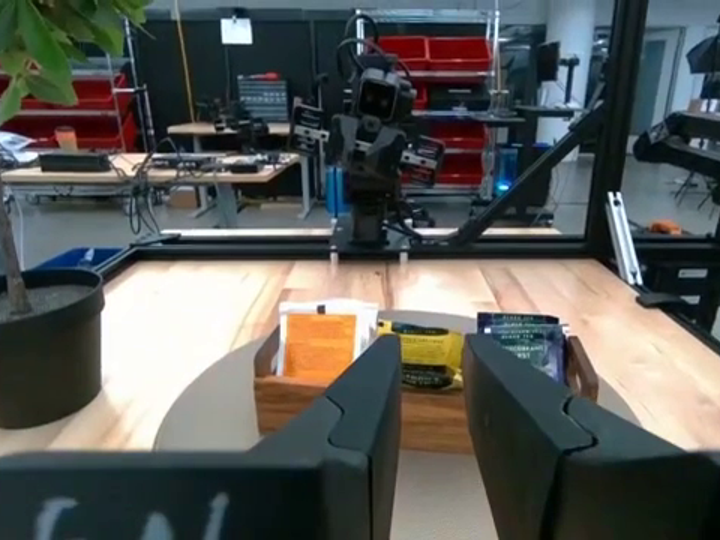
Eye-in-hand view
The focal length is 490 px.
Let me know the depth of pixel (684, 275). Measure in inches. Roughly 28.9 inches.
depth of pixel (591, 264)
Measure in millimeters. Roughly 723 millimeters.
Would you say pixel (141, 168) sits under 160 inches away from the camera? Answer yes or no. Yes.
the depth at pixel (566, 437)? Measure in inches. Roughly 2.4 inches.
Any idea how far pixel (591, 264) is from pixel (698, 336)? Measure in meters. Roughly 0.238 meters.
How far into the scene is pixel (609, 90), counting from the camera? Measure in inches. Roughly 26.1 inches.
